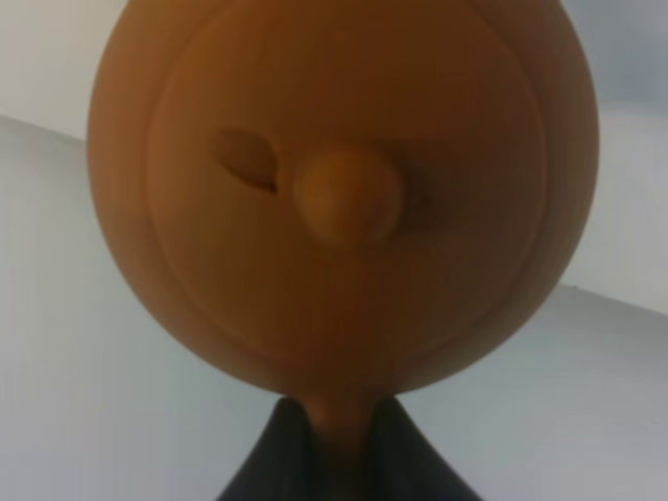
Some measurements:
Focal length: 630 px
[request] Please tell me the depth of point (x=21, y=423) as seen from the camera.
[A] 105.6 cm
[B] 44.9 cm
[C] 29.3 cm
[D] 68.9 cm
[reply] [C]
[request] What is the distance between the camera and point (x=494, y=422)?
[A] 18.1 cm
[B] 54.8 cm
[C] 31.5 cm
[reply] [C]
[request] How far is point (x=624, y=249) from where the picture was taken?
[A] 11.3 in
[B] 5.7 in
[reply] [A]
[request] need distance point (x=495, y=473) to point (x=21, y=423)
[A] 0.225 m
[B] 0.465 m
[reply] [A]
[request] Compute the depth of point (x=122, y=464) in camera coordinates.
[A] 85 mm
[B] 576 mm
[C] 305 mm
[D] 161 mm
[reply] [C]
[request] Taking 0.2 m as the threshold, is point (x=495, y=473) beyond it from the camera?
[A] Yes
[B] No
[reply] [A]
